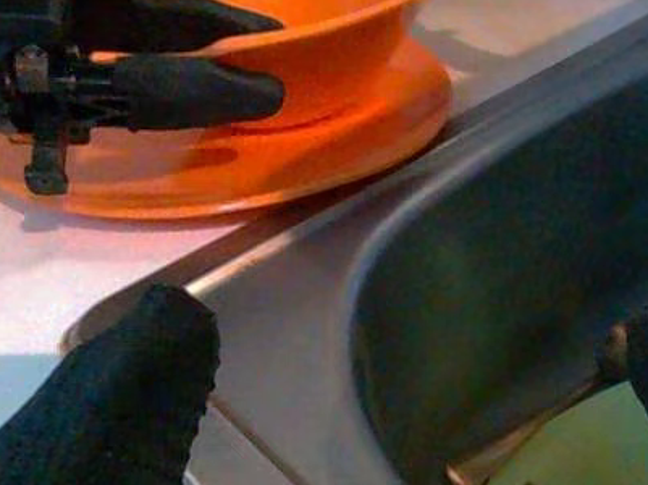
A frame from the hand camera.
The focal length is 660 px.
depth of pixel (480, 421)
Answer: Looks like 336 mm.
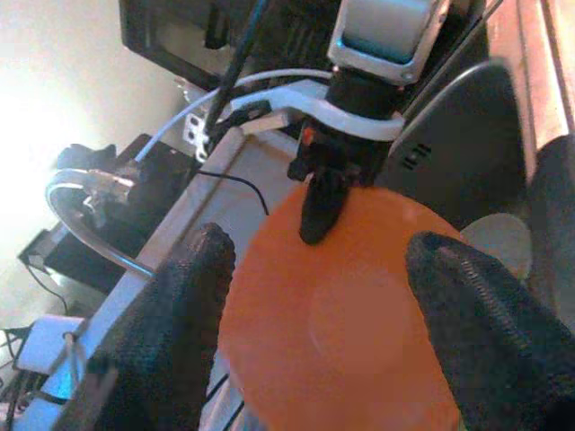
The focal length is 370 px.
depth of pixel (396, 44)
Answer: Looks like 197 mm.
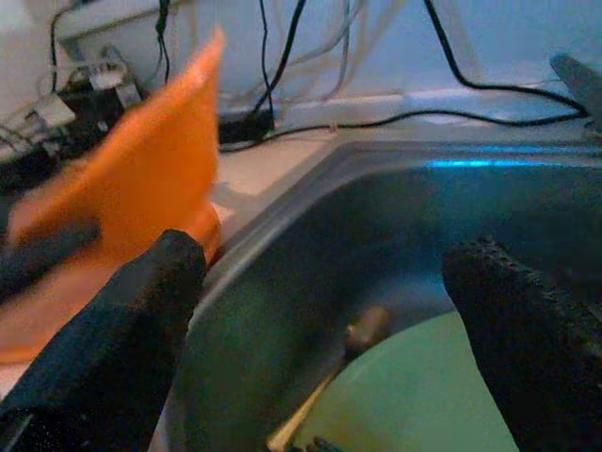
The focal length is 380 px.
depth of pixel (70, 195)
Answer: Looks like 158 mm.
